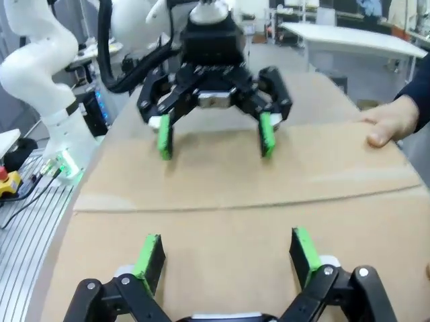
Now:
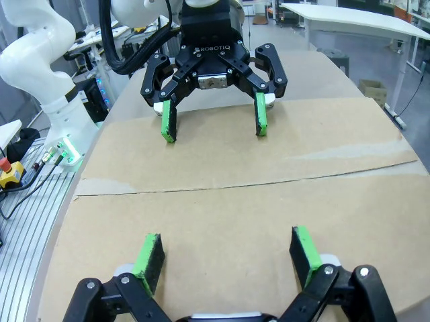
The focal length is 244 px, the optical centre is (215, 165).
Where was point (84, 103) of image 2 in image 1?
[84, 116]
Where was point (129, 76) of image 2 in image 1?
[129, 94]
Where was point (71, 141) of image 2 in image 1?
[70, 154]
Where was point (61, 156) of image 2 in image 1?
[59, 169]
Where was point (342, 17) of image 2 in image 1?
[341, 37]
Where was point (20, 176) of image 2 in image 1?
[17, 187]
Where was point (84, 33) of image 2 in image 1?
[85, 46]
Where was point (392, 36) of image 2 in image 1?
[389, 56]
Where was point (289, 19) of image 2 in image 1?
[288, 38]
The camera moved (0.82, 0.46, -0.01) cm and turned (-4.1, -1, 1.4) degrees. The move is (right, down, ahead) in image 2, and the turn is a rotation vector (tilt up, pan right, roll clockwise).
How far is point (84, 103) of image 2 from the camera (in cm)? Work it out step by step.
In image 1: (84, 116)
Lens distortion: too large to triangulate
Estimated depth: about 166.7 cm
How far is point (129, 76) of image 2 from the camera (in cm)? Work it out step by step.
In image 1: (129, 94)
Lens distortion: too large to triangulate
Estimated depth: about 198.4 cm
